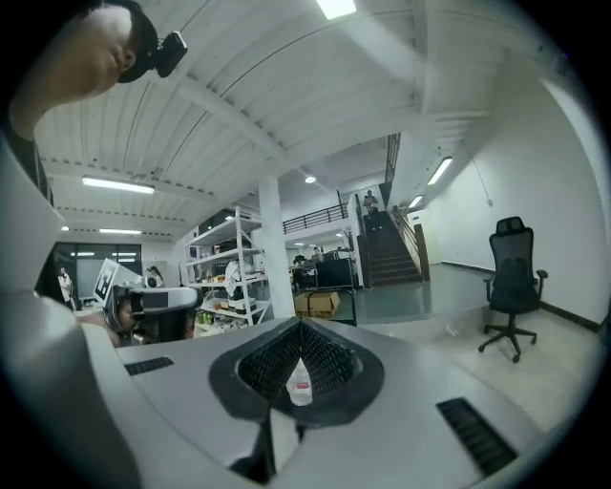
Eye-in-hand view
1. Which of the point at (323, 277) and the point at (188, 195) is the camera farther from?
The point at (323, 277).
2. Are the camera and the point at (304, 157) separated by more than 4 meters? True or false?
False.
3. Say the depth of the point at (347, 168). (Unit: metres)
Around 7.0 meters.
